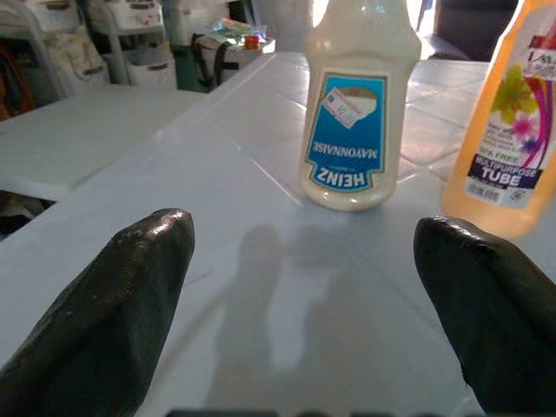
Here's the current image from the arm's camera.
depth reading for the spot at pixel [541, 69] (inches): 6
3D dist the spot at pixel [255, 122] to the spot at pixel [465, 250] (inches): 13
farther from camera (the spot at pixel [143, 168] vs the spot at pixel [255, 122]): spot at pixel [255, 122]
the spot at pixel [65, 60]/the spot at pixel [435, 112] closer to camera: spot at pixel [435, 112]
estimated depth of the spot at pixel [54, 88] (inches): 49
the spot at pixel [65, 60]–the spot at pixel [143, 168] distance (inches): 48
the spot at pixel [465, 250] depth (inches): 3
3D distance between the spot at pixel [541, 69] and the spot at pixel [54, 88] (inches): 58
